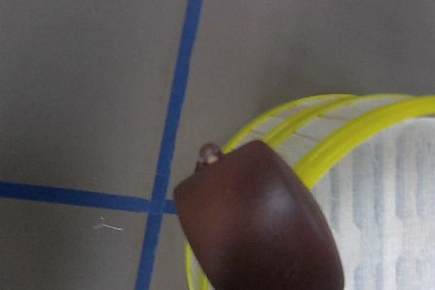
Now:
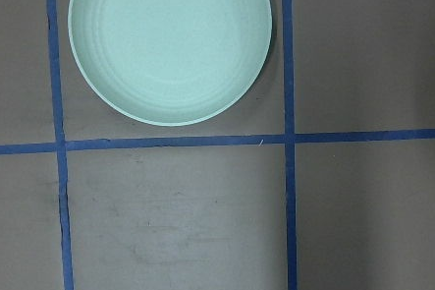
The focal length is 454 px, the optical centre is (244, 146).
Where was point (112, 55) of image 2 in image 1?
out of view
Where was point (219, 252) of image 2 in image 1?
out of view
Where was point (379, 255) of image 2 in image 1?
out of view
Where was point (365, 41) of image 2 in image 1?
out of view
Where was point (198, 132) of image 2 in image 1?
out of view
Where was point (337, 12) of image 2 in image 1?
out of view
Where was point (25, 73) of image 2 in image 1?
out of view
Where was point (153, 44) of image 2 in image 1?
out of view
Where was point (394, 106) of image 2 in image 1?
out of view
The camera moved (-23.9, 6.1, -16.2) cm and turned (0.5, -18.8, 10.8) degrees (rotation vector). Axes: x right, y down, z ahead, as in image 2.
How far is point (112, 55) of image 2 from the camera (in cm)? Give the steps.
Match in image 1: out of view, so can't triangulate
Depth ≈ 46.8 cm
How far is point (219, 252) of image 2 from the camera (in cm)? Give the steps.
Match in image 1: out of view, so can't triangulate
Depth ≈ 49.0 cm
